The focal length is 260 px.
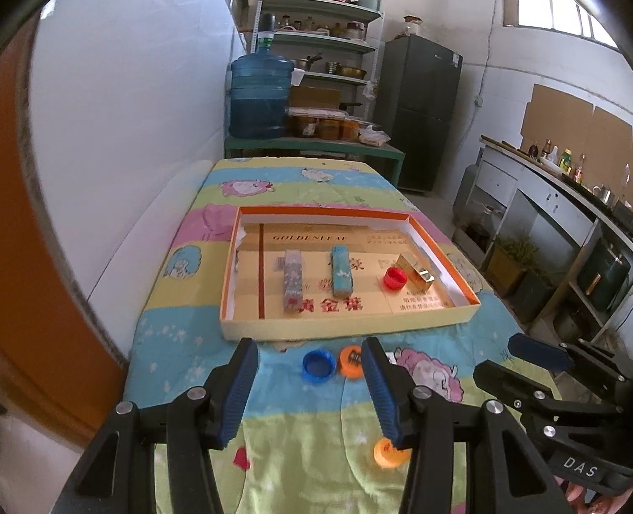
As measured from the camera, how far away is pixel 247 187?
54.0 cm

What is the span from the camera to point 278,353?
22.1cm

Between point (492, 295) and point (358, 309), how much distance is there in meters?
0.24

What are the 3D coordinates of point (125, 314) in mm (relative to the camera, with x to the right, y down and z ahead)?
(-196, 55, 204)

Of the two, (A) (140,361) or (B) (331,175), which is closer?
(A) (140,361)

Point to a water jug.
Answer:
[260, 99]

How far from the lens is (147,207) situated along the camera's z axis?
26.9cm

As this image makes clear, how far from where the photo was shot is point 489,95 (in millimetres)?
1471

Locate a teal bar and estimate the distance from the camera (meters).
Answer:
(341, 270), 0.310 meters

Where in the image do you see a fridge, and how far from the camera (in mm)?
(418,111), 1785 mm

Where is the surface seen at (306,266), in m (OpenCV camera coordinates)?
(-0.013, 0.012, 0.326)

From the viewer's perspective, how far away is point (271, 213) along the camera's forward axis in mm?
399

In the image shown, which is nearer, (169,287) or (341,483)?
(341,483)

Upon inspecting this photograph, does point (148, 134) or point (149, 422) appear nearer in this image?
point (149, 422)

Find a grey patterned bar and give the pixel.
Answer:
(292, 280)

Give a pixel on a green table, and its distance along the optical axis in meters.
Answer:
(314, 147), 1.019 meters

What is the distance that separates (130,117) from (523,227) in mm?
1736

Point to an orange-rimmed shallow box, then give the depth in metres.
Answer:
(347, 320), 0.229 metres

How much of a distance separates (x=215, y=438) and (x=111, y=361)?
7.71 inches

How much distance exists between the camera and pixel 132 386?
0.17 metres

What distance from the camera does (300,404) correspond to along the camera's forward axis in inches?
7.32

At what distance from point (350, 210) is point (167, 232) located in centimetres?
29.6

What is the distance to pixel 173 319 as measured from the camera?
9.21 inches
